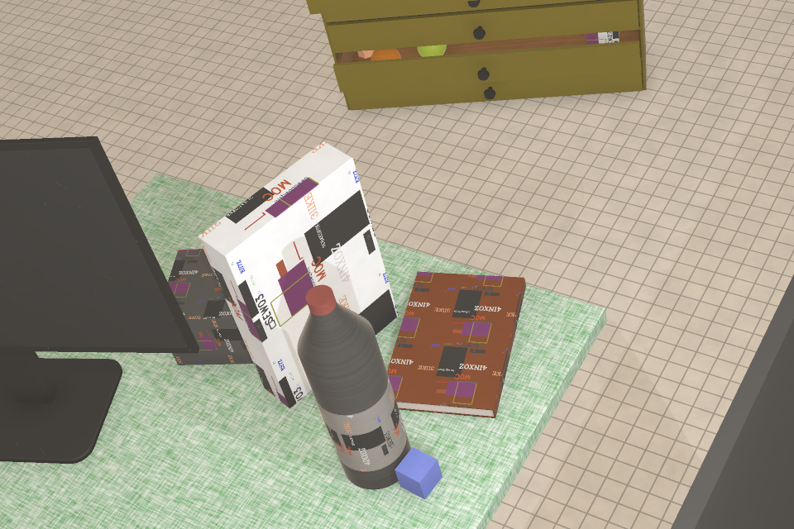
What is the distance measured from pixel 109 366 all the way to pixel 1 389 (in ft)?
0.52

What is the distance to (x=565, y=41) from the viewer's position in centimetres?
290.6

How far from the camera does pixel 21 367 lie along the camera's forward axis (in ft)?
5.35

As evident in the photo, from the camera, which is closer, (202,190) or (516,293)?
(516,293)

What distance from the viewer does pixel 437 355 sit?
1.61 meters

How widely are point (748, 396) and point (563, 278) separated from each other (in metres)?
1.30

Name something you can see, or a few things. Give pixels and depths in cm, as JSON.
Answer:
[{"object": "cube", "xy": [418, 473], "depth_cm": 146.3}, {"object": "bottle", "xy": [352, 391], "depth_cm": 136.3}]

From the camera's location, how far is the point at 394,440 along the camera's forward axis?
1.46 m

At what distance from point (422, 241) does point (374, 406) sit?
4.287ft

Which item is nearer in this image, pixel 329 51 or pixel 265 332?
pixel 265 332

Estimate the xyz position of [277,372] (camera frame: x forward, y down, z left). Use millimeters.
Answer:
(1561, 137, 151)

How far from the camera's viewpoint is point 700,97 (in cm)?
283.1

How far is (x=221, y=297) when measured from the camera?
1638 millimetres

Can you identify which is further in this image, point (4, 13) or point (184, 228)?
point (4, 13)

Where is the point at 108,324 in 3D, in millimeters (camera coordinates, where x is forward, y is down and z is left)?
(1510, 73, 353)

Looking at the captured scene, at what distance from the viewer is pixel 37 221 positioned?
4.546 feet

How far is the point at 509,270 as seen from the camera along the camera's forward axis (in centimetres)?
257.8

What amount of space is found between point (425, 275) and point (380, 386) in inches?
13.44
